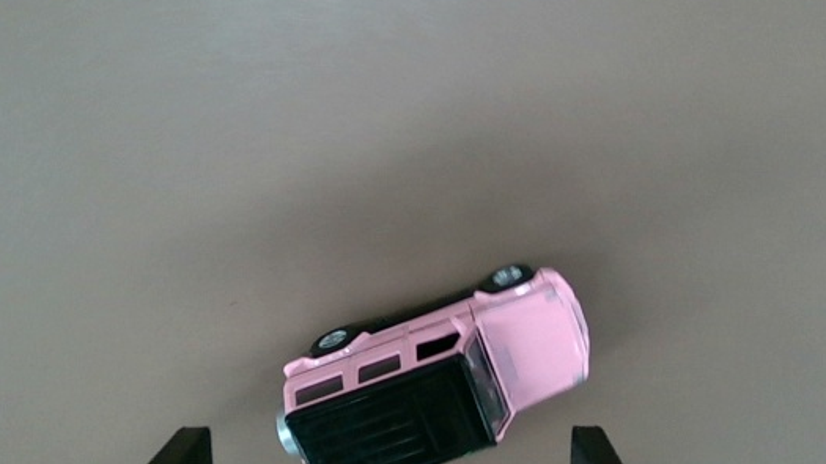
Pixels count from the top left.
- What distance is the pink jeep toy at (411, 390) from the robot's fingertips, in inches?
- My estimate: 2.3 in.
